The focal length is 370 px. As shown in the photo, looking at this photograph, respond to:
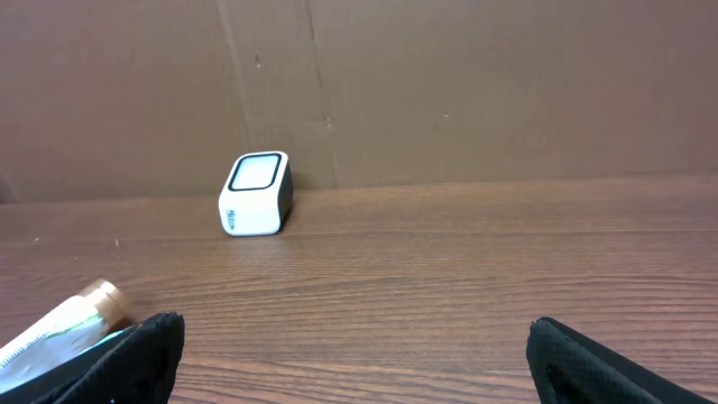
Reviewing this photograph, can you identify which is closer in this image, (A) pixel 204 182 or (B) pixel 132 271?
(B) pixel 132 271

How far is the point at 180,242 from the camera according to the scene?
54.5 centimetres

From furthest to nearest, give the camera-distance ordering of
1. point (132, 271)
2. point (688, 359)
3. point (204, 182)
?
1. point (204, 182)
2. point (132, 271)
3. point (688, 359)

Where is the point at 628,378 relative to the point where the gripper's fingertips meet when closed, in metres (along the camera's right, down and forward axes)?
(0.047, -0.004, -0.033)

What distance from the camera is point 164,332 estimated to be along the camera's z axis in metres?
0.087

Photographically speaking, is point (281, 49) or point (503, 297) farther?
point (281, 49)

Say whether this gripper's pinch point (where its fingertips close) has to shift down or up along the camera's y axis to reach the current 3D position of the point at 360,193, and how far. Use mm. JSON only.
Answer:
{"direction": "up", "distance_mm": 47}

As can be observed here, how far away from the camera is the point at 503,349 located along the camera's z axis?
0.307 metres

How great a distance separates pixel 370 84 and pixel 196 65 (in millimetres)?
298

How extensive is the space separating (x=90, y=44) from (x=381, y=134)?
0.533 m

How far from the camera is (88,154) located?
731 millimetres

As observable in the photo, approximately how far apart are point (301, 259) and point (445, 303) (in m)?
0.192

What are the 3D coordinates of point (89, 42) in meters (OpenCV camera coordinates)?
(-0.465, -0.276, 0.628)

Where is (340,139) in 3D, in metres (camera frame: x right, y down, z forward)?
(-0.026, -0.104, 0.627)

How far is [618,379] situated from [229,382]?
316 millimetres

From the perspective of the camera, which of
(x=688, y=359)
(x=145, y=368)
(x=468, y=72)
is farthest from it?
(x=468, y=72)

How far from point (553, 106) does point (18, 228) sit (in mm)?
956

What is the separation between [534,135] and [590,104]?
0.282 ft

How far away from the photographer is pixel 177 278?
459mm

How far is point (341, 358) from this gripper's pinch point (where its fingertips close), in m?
0.247

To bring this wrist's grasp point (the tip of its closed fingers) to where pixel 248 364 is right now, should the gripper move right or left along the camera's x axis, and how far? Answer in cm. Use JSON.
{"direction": "left", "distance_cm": 9.6}

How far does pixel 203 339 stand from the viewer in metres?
0.358

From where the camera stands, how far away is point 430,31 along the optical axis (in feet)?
1.749

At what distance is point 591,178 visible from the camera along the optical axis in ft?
1.892

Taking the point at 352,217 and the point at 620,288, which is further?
the point at 352,217

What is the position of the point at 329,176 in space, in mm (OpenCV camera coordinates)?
(-48, -43, 661)

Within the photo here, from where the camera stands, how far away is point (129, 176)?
73.7cm
